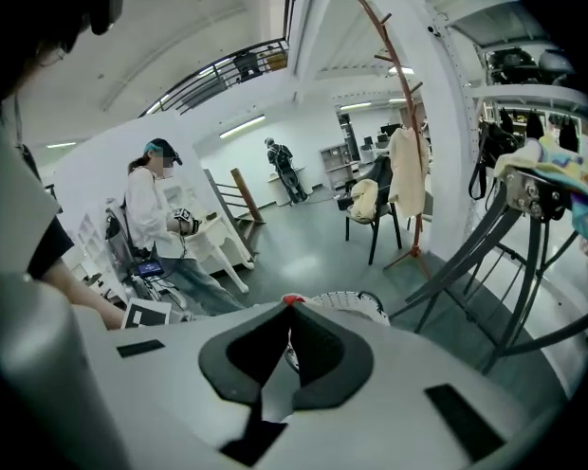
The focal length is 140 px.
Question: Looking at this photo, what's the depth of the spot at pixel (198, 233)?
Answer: 3.8 feet.

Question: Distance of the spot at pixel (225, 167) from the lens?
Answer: It's about 13.4 feet away.

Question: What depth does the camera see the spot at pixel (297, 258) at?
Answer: Close to 5.6 feet.

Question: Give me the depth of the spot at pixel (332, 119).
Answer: Approximately 12.2 feet.

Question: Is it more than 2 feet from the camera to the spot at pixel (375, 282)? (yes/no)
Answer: yes

